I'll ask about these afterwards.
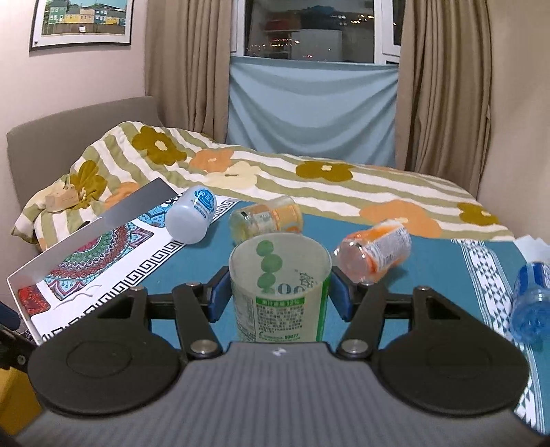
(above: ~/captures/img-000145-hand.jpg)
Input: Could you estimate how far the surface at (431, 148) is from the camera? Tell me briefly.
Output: It's about 49.5 inches away.
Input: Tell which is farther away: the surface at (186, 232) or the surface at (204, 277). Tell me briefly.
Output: It would be the surface at (186, 232).
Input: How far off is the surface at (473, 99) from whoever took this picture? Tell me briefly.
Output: Somewhere near 40.3 inches.
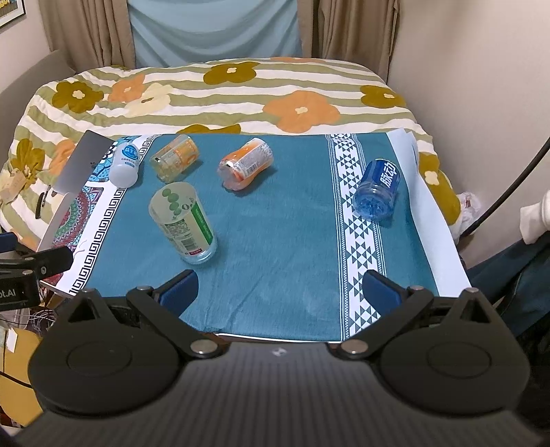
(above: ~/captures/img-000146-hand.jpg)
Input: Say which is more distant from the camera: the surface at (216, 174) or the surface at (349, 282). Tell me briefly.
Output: My answer is the surface at (216, 174).
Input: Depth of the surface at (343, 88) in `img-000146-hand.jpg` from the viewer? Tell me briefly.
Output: Its depth is about 40.5 inches.
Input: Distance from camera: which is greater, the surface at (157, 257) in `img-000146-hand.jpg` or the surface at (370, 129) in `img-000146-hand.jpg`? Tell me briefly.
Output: That's the surface at (370, 129) in `img-000146-hand.jpg`.
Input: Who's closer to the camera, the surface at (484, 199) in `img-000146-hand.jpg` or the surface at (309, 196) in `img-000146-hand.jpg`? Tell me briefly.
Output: That's the surface at (309, 196) in `img-000146-hand.jpg`.
